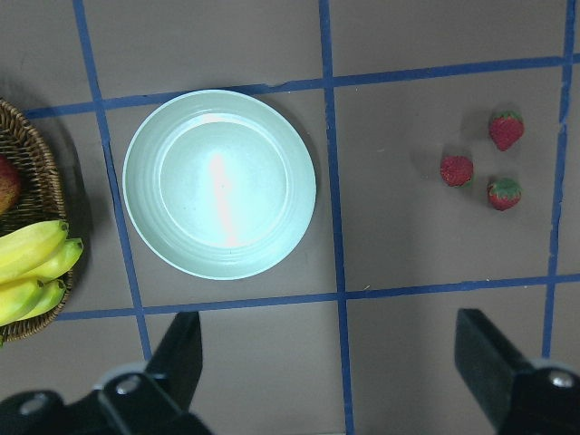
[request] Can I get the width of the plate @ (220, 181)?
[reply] ~7.7in.
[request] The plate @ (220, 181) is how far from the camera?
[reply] ~17.6in.
